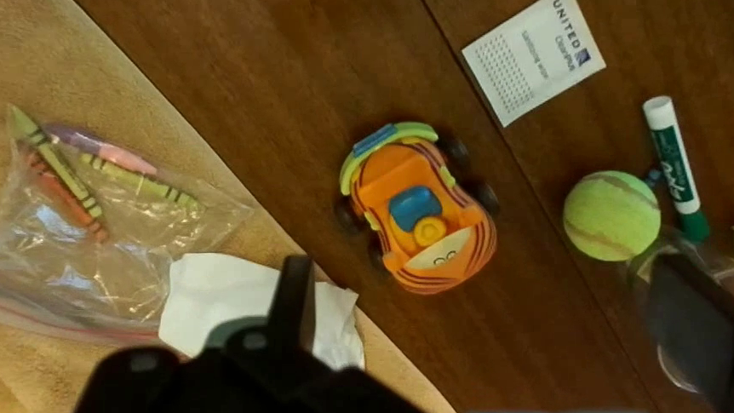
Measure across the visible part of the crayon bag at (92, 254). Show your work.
Actual size ~ 13.2 cm
Edges: (61, 334), (132, 153)
Apparent size = sqrt((132 - 61)**2 + (334 - 153)**2) = 194 px
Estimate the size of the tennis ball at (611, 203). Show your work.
Actual size ~ 6.2 cm
Edges: (611, 170), (611, 261)
Apparent size = 261 - 170 = 91 px
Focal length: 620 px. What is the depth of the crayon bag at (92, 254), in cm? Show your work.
Depth = focal length * actual size / apparent size = 620 * 13.2 / 194 = 42.2 cm
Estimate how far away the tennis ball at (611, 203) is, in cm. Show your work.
Depth = focal length * actual size / apparent size = 620 * 6.2 / 91 = 42.2 cm
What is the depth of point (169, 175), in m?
0.423
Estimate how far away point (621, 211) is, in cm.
41.4
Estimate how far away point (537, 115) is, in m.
0.436
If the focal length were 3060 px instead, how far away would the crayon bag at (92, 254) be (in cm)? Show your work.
Depth = focal length * actual size / apparent size = 3060 * 13.2 / 194 = 208.2 cm
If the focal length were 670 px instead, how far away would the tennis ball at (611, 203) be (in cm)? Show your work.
Depth = focal length * actual size / apparent size = 670 * 6.2 / 91 = 45.6 cm
